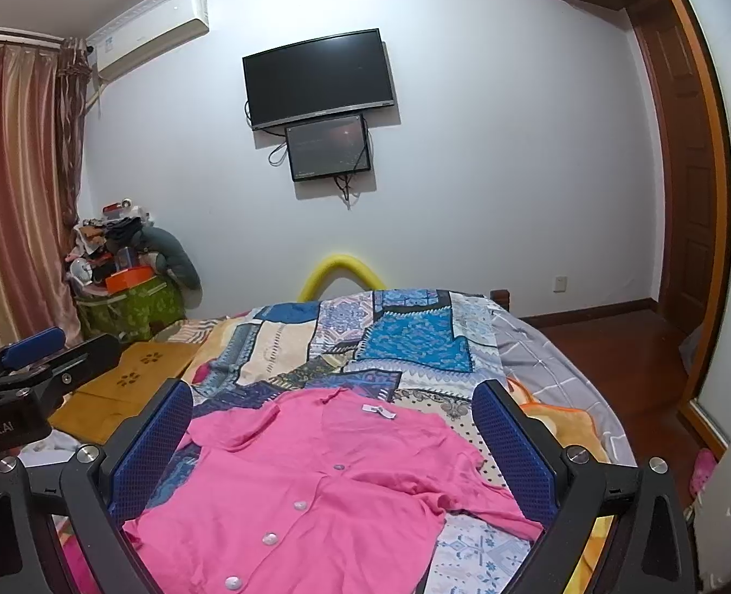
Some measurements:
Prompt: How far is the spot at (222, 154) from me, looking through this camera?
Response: 160.9 centimeters.

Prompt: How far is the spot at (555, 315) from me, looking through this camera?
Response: 182.1 centimeters.

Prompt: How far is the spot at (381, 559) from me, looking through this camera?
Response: 23.8 centimeters.

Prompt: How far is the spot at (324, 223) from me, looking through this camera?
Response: 171.8 centimeters.

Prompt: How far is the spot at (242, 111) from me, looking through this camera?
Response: 152.6 centimeters.

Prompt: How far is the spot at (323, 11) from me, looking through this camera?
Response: 130.5 centimeters.

